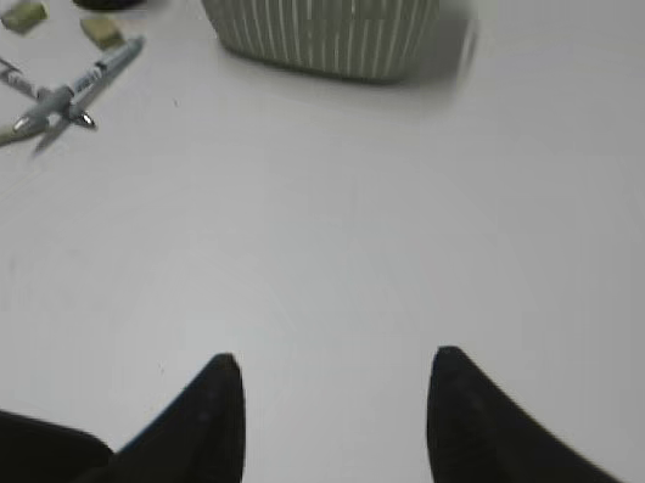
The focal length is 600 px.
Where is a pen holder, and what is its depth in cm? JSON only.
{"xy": [357, 39], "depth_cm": 46.6}
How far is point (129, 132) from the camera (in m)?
0.470
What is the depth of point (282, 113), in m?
0.488
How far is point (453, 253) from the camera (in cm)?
41.9
